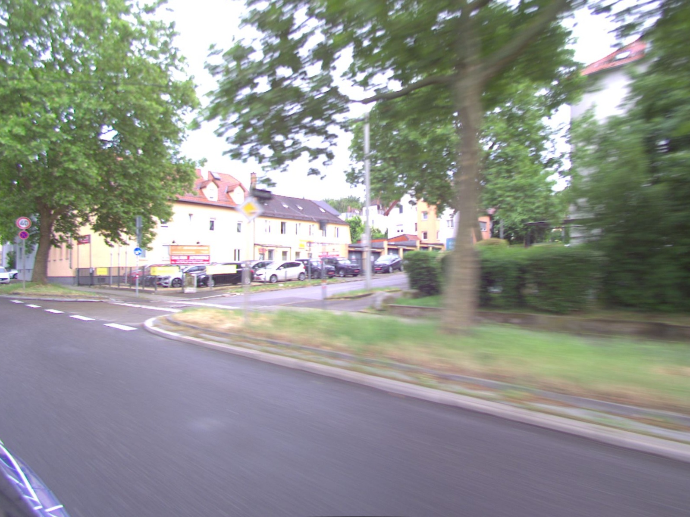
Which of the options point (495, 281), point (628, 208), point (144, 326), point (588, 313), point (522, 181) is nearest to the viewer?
point (628, 208)

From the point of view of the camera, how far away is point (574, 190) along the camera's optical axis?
10.9 meters

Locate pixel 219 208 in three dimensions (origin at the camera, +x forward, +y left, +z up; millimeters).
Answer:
(46556, 13400, 5168)

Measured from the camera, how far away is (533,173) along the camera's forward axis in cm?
2255

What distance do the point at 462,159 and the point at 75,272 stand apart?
128ft

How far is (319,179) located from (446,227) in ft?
163

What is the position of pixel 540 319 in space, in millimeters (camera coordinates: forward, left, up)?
(10409, -4811, -1462)

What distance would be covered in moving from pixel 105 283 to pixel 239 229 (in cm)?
1820

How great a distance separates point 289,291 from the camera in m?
26.6

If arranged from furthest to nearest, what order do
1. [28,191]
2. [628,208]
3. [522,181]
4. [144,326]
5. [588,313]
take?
[28,191] > [522,181] > [144,326] > [588,313] > [628,208]

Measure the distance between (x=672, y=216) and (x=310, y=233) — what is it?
159 feet

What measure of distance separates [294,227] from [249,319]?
44.6 meters

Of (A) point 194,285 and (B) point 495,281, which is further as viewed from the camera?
(A) point 194,285

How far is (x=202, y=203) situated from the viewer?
146 ft

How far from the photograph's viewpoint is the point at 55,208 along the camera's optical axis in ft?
80.4

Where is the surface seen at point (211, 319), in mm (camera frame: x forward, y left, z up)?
(9767, 2998, -1332)

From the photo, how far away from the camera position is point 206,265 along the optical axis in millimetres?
27265

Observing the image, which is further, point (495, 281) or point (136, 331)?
point (495, 281)

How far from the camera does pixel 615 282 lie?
10.2m

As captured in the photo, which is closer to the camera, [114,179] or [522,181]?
[522,181]

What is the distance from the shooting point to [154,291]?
27898 millimetres

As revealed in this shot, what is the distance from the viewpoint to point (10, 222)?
23561mm

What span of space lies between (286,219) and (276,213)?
5.15 ft
